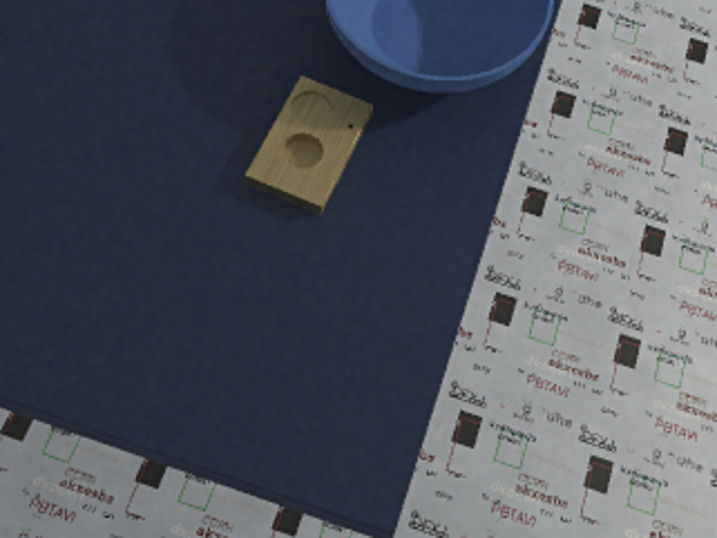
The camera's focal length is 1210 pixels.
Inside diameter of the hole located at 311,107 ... 1.4 inches
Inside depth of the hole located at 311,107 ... 0.2 inches
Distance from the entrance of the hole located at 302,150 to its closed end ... 0.5 inches
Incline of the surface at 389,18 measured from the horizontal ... 0 deg
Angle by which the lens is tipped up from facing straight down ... 25 deg
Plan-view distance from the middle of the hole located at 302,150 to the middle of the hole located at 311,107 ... 1.8 inches
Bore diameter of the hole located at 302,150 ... 1.4 inches
